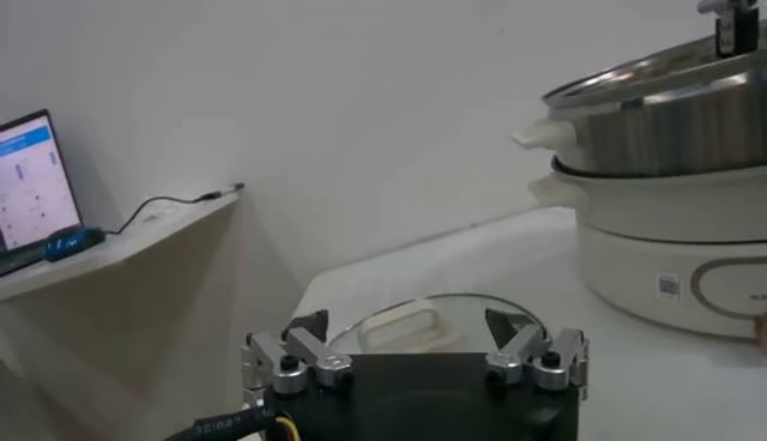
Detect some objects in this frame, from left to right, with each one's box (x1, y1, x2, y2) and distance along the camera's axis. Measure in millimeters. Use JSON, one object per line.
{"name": "laptop", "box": [0, 109, 81, 277], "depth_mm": 748}
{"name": "blue computer mouse", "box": [43, 226, 105, 262], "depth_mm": 546}
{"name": "glass pot lid", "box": [330, 294, 543, 354], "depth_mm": 403}
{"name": "white electric cooker", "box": [514, 1, 767, 349], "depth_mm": 286}
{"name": "stainless steel steamer pot", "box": [514, 37, 767, 177], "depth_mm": 263}

